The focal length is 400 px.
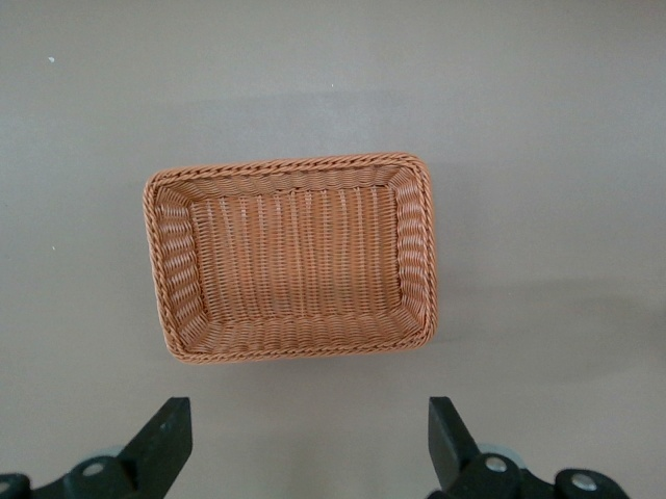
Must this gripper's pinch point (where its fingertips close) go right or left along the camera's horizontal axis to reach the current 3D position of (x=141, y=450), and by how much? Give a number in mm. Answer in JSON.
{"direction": "left", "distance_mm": 46}

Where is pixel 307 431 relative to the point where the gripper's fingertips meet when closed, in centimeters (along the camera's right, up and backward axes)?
(-3.2, -20.0, -42.7)

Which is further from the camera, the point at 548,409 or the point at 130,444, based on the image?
the point at 548,409

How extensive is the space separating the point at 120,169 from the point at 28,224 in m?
0.148

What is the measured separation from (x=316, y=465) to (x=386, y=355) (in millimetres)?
201

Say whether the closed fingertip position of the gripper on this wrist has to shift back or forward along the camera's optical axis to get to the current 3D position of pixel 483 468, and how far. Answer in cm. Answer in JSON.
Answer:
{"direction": "back", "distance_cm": 6.1}

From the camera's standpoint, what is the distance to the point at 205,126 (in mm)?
525

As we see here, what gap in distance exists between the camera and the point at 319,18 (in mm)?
506

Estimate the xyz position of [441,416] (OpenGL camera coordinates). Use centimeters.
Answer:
(3.5, -5.4, -13.3)

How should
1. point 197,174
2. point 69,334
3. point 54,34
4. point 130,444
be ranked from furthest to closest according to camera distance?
point 69,334
point 54,34
point 197,174
point 130,444

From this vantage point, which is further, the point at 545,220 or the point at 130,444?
the point at 545,220

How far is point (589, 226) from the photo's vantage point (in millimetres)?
549

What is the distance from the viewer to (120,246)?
0.548 m

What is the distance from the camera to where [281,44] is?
1.675 feet

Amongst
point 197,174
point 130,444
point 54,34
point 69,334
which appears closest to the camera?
point 130,444

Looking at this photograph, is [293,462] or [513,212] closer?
[513,212]

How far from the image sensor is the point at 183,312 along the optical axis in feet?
1.709

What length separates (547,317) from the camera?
568mm

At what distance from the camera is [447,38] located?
51.1cm

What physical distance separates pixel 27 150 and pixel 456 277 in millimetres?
599

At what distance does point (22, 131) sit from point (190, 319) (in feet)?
1.084

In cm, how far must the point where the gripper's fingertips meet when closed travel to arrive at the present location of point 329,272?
38.6

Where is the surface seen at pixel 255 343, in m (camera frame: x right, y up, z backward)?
(-0.104, -0.116, -0.521)

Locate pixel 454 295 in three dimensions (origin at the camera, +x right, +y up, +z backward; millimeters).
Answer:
(164, -58, -562)

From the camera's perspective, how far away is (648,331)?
1.879 ft

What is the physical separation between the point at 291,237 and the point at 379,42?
10.83 inches

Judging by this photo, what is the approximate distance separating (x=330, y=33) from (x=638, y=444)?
0.734 m
